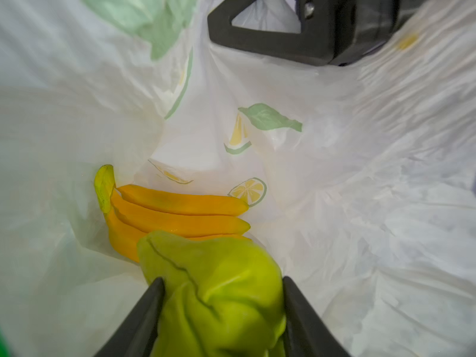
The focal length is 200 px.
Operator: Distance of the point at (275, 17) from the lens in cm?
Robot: 12.2 cm
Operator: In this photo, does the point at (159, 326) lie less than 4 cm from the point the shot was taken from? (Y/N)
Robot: N
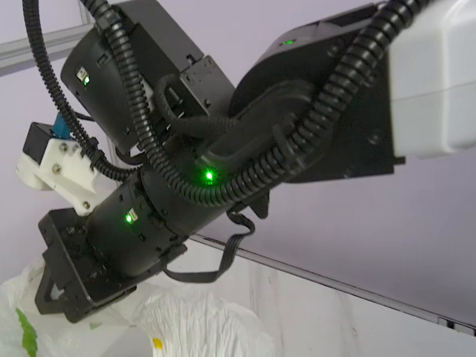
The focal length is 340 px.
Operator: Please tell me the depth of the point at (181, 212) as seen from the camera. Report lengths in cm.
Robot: 17.8 cm
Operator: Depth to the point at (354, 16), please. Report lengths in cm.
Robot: 15.3 cm
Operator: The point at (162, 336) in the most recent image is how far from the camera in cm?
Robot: 21.1 cm
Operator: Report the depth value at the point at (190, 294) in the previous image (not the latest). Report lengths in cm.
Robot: 7.7 cm
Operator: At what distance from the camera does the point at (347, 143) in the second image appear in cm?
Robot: 14.8 cm
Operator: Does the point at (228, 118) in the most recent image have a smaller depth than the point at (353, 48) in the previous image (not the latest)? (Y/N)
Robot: N
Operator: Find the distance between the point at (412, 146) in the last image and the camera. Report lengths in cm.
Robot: 14.2 cm
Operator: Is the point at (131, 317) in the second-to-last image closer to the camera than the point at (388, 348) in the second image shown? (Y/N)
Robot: Y
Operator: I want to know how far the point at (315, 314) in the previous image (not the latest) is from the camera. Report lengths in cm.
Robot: 7.4 cm
